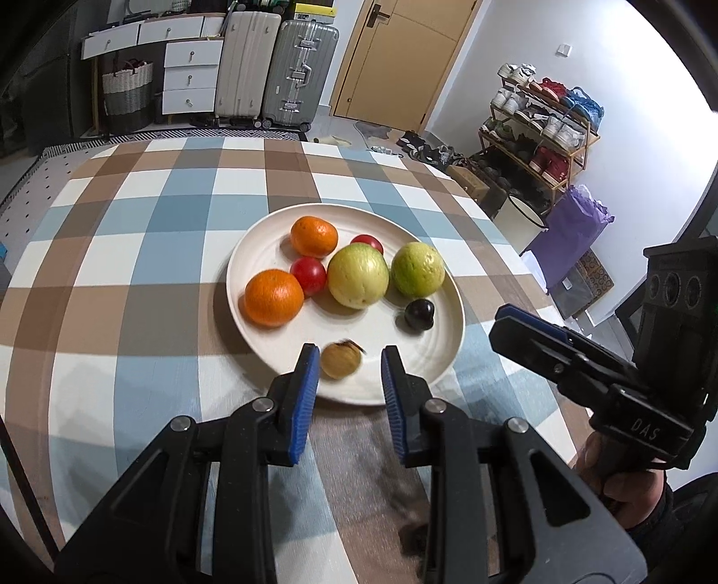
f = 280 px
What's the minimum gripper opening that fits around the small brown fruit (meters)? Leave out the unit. 0.028
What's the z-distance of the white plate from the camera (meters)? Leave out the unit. 0.210
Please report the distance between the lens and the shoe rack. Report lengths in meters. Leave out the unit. 0.952
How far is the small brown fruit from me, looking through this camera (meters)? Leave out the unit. 0.171
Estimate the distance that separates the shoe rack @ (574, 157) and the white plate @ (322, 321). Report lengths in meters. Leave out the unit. 1.526
